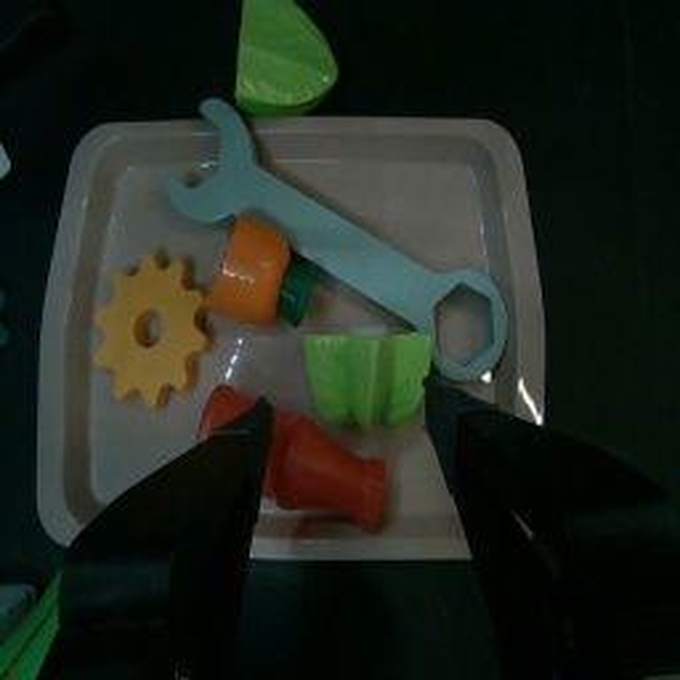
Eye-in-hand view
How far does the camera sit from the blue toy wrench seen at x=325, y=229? 193 mm.
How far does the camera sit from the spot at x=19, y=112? 227 mm.
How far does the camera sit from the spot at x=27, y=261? 212 mm.
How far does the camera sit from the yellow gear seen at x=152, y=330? 203 mm.
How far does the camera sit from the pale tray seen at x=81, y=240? 204 mm.
